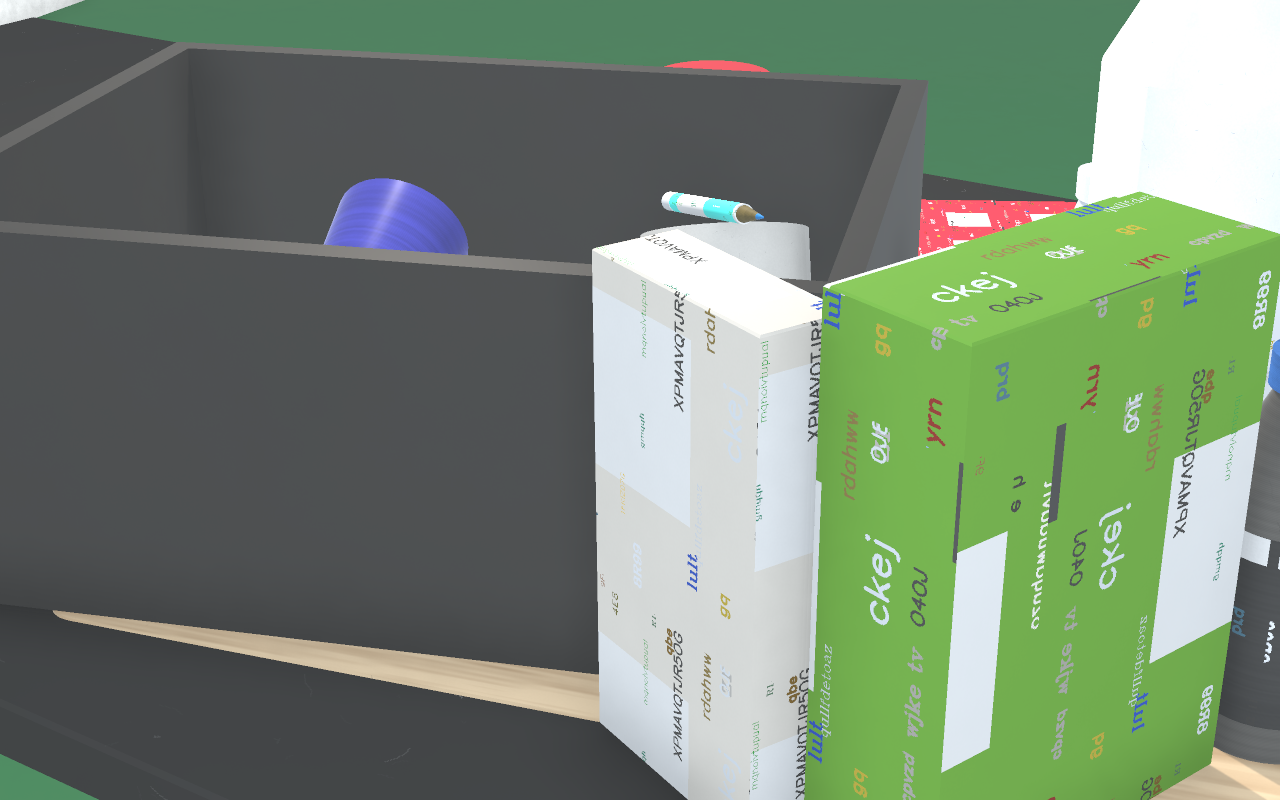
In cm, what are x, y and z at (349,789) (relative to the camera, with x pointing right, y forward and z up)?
(-10.6, 69.3, -14.2)

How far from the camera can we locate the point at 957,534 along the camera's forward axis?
1.833 ft

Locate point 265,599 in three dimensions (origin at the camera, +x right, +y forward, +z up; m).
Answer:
(-0.154, 0.781, -0.082)

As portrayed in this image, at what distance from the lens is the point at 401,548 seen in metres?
0.756

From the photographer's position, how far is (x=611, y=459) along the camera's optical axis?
67.1cm

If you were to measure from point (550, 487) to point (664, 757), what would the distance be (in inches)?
4.44

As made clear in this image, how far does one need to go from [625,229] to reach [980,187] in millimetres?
426

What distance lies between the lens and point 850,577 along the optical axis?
60.4 centimetres

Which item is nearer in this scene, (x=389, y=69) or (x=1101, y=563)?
(x=1101, y=563)

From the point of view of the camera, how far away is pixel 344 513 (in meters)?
0.755

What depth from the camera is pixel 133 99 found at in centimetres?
94.9

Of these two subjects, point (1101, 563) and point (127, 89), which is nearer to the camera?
point (1101, 563)

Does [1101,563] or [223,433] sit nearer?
[1101,563]

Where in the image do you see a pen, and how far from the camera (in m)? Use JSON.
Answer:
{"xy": [710, 208], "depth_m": 0.892}

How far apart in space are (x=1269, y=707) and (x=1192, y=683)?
41mm

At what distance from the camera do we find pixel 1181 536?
2.087ft

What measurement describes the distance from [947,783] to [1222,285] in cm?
18.0

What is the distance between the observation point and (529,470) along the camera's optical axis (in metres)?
0.728
